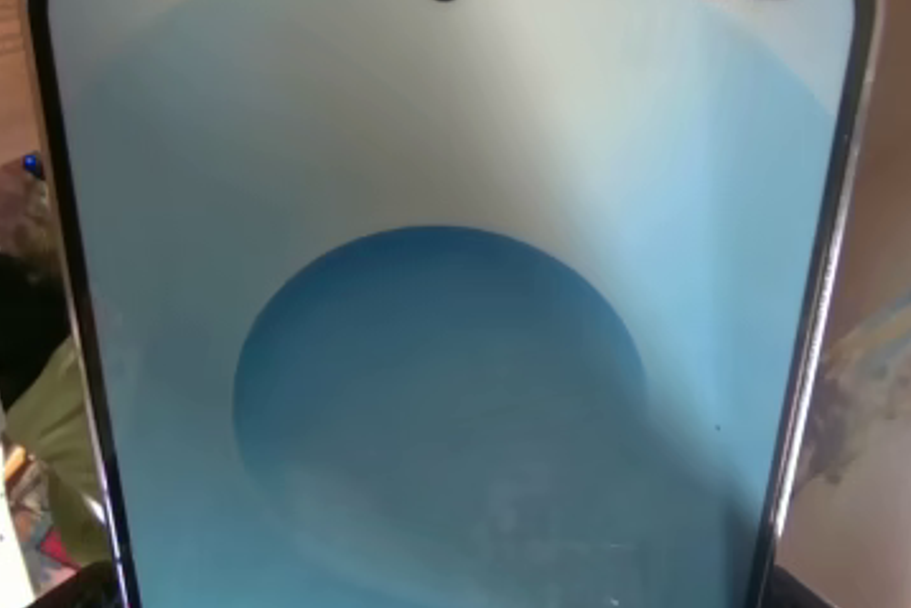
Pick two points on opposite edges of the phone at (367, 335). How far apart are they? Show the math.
Physical size ≈ 7.3 cm
Endpoints: (77, 335), (818, 335)
Size in the image = 818 - 77 = 741 px
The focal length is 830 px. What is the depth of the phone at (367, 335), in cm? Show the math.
Distance = focal length * physical size / size in the image = 830 * 7.3 / 741 = 8.2 cm
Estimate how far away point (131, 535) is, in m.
0.089
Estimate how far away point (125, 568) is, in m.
0.090
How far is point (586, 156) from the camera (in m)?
0.076
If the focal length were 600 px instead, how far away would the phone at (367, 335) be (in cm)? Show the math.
Distance = focal length * physical size / size in the image = 600 * 7.3 / 741 = 5.9 cm
